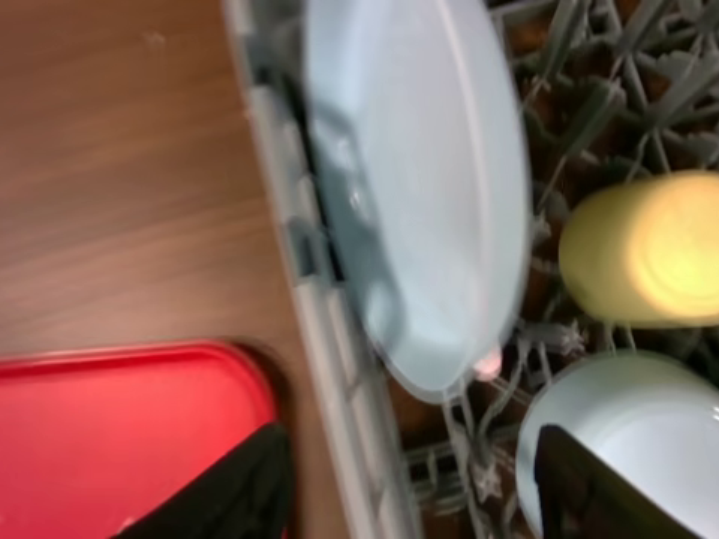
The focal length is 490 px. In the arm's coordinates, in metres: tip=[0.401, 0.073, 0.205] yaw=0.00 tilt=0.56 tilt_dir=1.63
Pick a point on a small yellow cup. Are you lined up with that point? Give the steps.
Small yellow cup: pixel (671, 249)
Going straight down, the gripper lands at: (422, 385)
Error right in the image ≈ 0.094 m
Error up in the image ≈ 0.053 m
Image right, in the arm's axes = (cos(yaw), sin(yaw)) = (cos(0.00), sin(0.00)) = (1.000, 0.000)
Image up, in the arm's axes = (-sin(yaw), cos(yaw)) = (0.000, 1.000)
Move = error right · image right + error up · image up = 0.094 · (1.000, 0.000) + 0.053 · (0.000, 1.000) = (0.094, 0.053) m
Goal = tip + move = (0.401, 0.073) + (0.094, 0.053) = (0.495, 0.126) m
Length of the move = √(0.094² + 0.053²) = 0.108 m
Lined up (within 0.02 m)? 0.108 ≥ 0.02, so no
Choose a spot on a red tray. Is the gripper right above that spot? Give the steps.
Red tray: pixel (78, 433)
Going straight down, the gripper lands at: (422, 385)
Error right in the image ≈ -0.226 m
Error up in the image ≈ -0.046 m
Image right, in the arm's axes = (cos(yaw), sin(yaw)) = (cos(0.00), sin(0.00)) = (1.000, 0.000)
Image up, in the arm's axes = (-sin(yaw), cos(yaw)) = (0.000, 1.000)
Move = error right · image right + error up · image up = -0.226 · (1.000, 0.000) + (-0.046) · (0.000, 1.000) = (-0.226, -0.046) m
Goal = tip + move = (0.401, 0.073) + (-0.226, -0.046) = (0.175, 0.027) m
Length of the move = √((-0.226)² + (-0.046)²) = 0.231 m
Lined up (within 0.02 m)? 0.231 ≥ 0.02, so no
